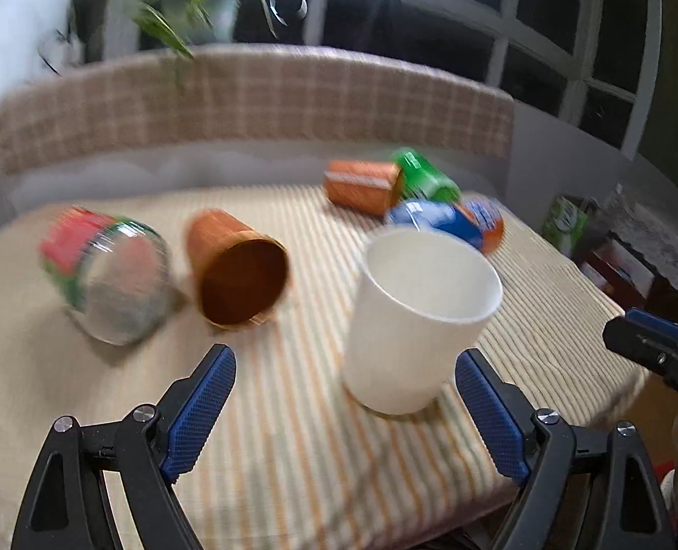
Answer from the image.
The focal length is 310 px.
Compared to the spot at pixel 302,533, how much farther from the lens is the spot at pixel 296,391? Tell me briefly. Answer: Close to 7.1 centimetres.
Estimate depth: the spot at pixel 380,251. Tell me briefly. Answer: Approximately 16.6 centimetres.
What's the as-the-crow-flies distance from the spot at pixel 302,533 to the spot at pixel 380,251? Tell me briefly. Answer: Around 15.6 centimetres, point to point.
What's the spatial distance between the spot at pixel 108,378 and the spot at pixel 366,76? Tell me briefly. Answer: Somewhere around 46.3 centimetres.
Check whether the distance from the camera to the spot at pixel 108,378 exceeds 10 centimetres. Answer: Yes.
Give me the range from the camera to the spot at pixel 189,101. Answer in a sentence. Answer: It's roughly 33.7 centimetres from the lens.
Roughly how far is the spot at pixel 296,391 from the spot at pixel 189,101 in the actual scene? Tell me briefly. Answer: Around 38.2 centimetres.
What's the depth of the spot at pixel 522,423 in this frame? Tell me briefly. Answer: About 6.7 centimetres.
